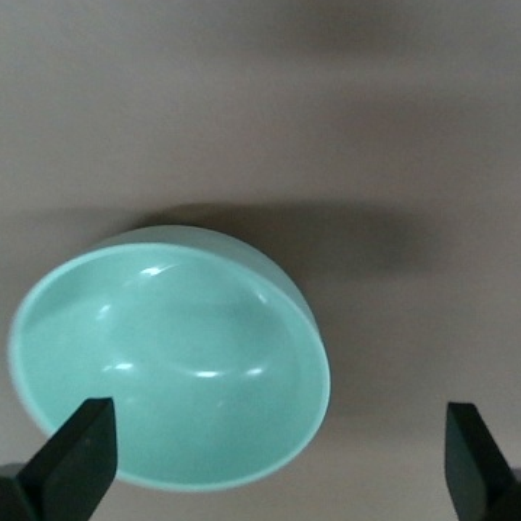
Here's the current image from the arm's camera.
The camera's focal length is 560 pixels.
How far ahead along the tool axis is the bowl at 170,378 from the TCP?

11.8 cm

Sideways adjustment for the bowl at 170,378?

left: 6.6 cm

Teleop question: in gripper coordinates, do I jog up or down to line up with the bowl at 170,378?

down

